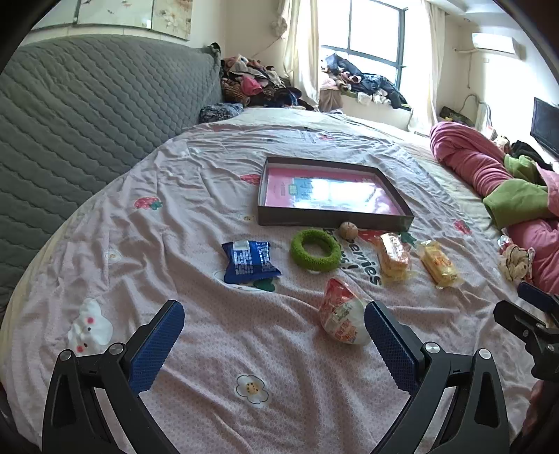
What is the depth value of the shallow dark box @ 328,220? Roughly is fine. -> about 38 centimetres
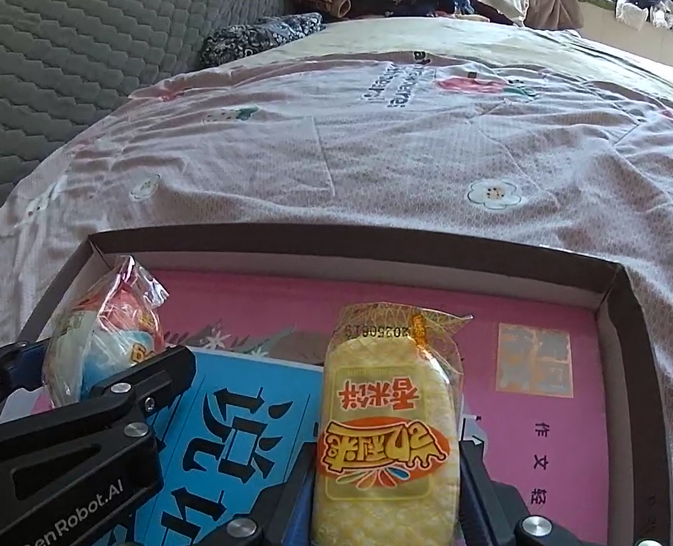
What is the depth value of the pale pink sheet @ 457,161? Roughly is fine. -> about 25 centimetres
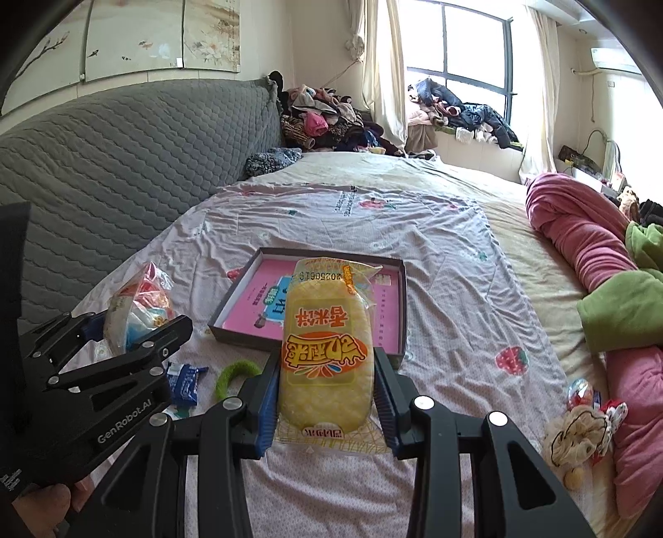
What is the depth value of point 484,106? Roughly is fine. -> about 172 centimetres
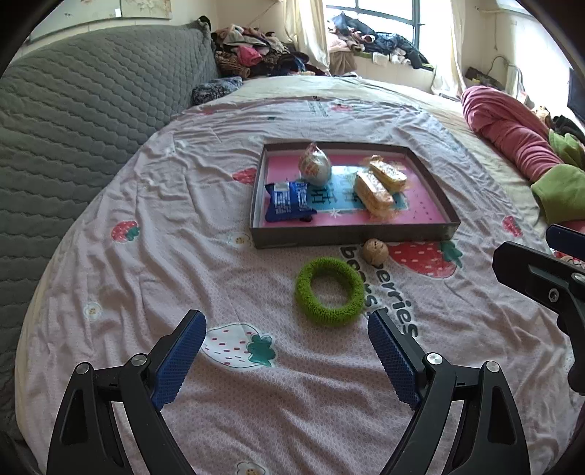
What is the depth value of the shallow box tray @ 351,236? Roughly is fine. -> about 29 centimetres
